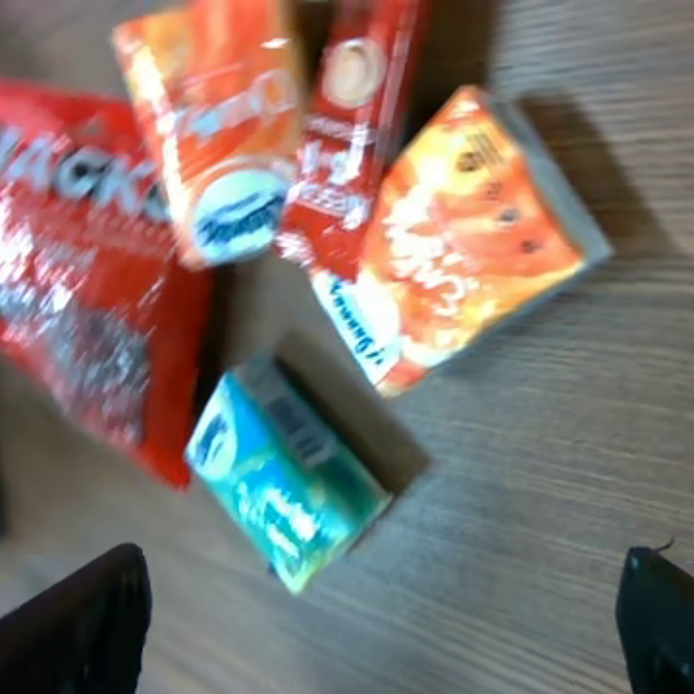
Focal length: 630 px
Prompt: Can you estimate how wide the object seen at (471,243) actually is? I need it in cm. No need to be exact. Digits only.
Response: 6

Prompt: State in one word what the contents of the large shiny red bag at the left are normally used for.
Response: Eating

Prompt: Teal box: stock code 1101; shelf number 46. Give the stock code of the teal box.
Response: 1101

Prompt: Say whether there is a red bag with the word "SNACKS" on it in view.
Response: Yes, a red bag with that word is on the left.

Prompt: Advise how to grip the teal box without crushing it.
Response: Grip its sides gently

